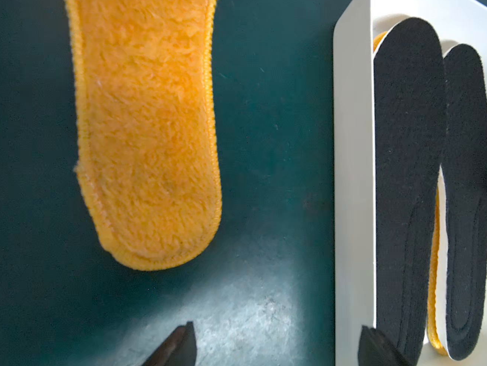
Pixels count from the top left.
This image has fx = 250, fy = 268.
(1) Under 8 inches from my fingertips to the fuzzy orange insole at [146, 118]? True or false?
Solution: True
